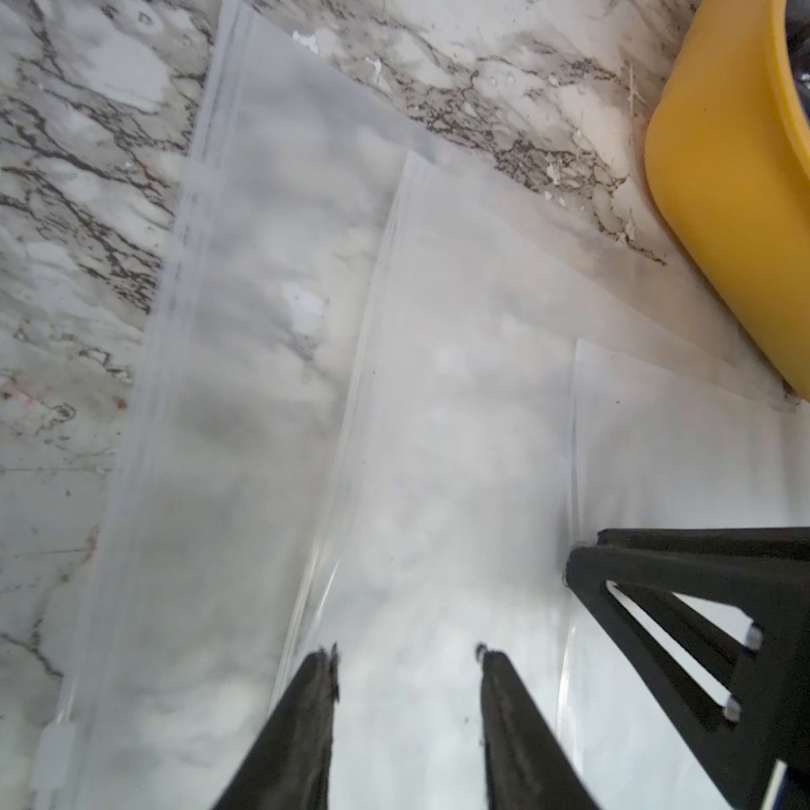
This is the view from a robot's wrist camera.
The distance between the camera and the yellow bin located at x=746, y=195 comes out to 8.1 inches.
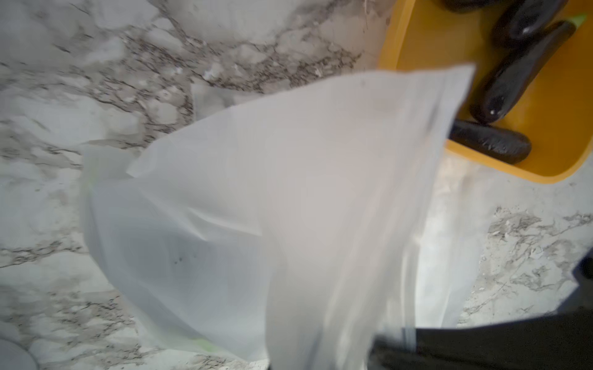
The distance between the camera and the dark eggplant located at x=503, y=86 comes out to 9.3 inches.
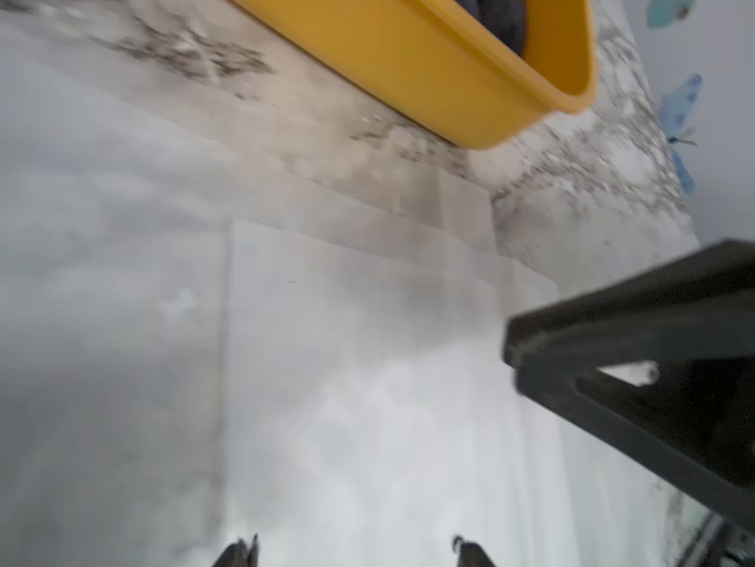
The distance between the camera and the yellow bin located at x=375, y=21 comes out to 7.2 inches.
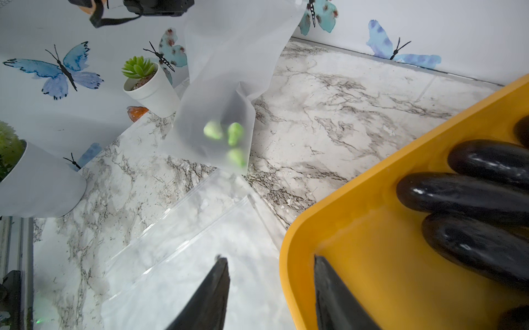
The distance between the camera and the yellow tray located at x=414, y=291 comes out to 7.2 inches.
